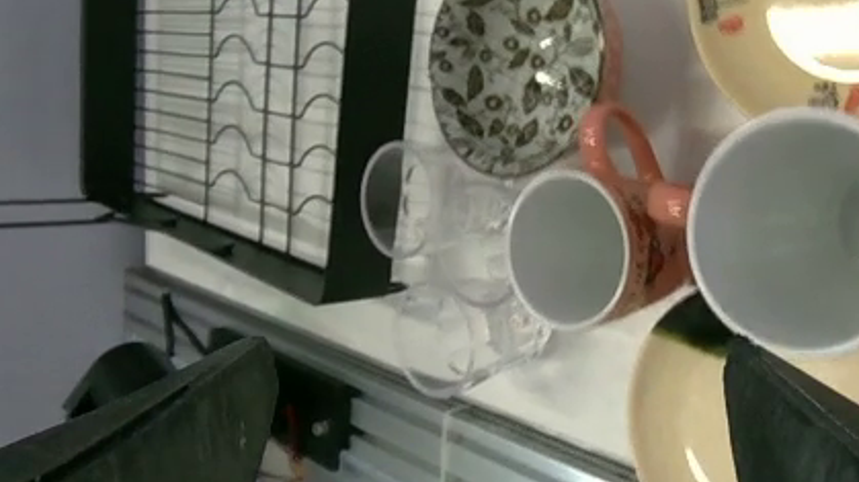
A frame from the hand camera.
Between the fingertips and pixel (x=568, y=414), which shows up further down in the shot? Pixel (x=568, y=414) is further down in the shot.
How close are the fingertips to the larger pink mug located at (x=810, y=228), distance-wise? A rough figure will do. It's 9 inches.
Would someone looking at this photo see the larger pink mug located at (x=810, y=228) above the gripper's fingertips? Yes.
